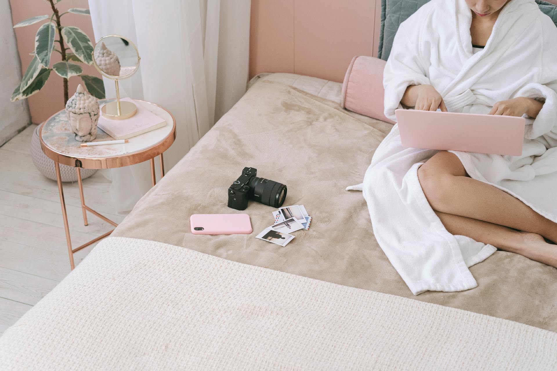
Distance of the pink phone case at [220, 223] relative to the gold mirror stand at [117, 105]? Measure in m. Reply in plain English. Around 0.58 m.
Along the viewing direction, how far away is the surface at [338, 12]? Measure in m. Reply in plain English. Roughly 2.50 m.
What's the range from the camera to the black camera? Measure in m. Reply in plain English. Estimated at 1.83 m.
